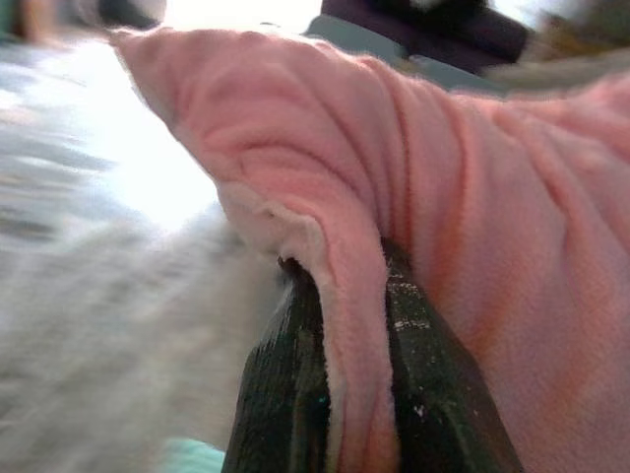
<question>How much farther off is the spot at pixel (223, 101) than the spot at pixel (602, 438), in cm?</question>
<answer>3.0 centimeters</answer>
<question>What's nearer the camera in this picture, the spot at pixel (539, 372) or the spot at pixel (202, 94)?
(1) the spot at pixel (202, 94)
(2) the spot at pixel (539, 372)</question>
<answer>(2) the spot at pixel (539, 372)</answer>
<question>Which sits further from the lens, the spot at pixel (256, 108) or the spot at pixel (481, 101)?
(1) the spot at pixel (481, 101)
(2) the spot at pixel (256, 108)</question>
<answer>(1) the spot at pixel (481, 101)</answer>
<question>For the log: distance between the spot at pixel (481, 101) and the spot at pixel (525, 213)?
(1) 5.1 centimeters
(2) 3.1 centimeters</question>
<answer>(1) 5.1 centimeters</answer>
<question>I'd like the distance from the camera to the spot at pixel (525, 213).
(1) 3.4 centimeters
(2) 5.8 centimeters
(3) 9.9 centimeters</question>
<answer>(3) 9.9 centimeters</answer>
